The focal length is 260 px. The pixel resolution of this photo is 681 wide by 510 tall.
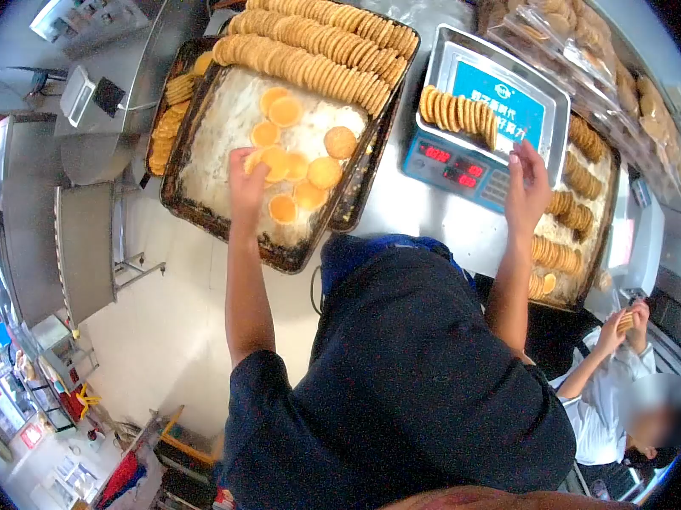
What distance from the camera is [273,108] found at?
18.87 inches

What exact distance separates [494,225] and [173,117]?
881 mm

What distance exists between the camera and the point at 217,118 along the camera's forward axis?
49.8 cm

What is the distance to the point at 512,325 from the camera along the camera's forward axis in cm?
37.6

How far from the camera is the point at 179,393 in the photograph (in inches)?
83.07

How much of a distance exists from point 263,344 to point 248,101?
1.699ft

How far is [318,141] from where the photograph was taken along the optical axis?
19.93 inches

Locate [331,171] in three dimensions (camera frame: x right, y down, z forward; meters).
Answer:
(-0.018, -0.169, 0.515)

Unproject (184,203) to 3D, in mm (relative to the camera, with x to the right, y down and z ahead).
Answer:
(-376, -123, 547)

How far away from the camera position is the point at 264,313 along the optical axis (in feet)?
1.51

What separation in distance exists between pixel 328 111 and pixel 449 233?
0.42 m

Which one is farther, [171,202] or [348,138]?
[171,202]

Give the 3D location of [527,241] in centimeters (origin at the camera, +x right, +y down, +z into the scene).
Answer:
(30.2, -2.1, 34.6)

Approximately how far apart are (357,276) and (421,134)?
0.32 m

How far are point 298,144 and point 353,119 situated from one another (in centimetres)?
12.7

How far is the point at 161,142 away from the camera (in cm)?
50.3

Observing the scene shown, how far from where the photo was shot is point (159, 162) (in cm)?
53.0

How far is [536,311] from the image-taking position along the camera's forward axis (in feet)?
2.01

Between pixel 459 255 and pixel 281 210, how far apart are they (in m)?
0.46
